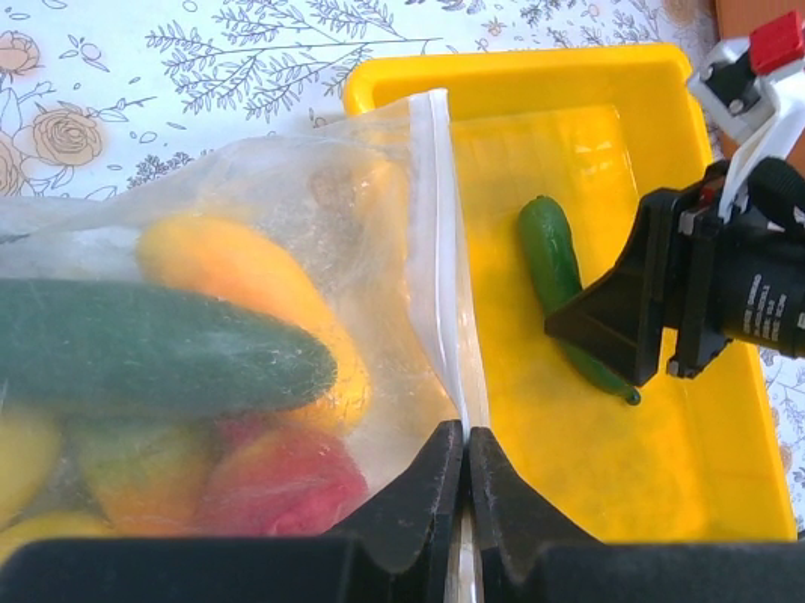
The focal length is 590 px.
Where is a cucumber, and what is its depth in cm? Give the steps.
Location: (92, 347)
Endpoints: (164, 417), (169, 290)
Span in the image = √((169 - 164)² + (417 - 290)²) = 127 px
Real span ≈ 4.5 cm
Distance from the camera = focal length × real span / span in the image = 590 × 4.5 / 127 = 20.9 cm
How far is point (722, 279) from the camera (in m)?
0.269
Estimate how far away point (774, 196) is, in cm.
26.0
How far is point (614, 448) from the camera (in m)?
0.427
